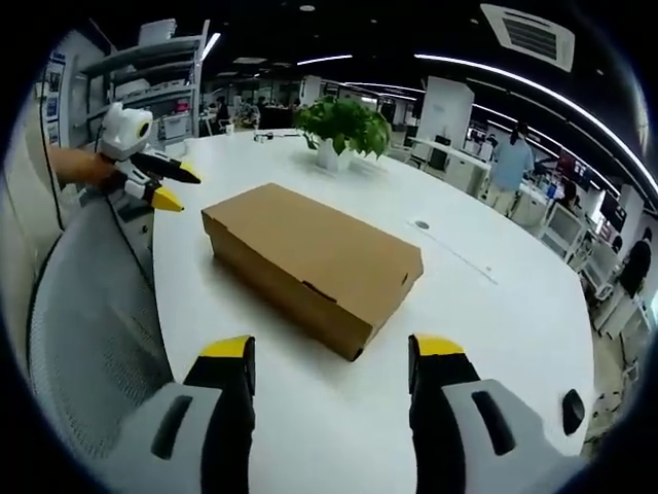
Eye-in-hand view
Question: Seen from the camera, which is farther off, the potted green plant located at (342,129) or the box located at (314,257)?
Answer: the potted green plant

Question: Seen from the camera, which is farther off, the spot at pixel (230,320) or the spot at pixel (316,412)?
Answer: the spot at pixel (230,320)

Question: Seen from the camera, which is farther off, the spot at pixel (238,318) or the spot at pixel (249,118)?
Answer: the spot at pixel (249,118)

